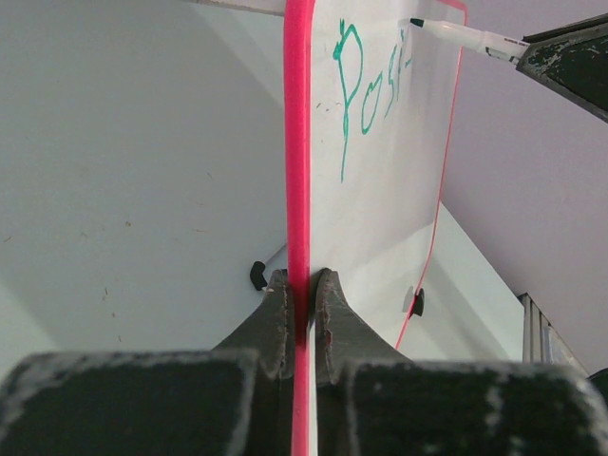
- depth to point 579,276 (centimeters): 75.1
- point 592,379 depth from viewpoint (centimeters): 50.0
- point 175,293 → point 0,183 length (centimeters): 12.7
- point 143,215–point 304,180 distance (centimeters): 22.9
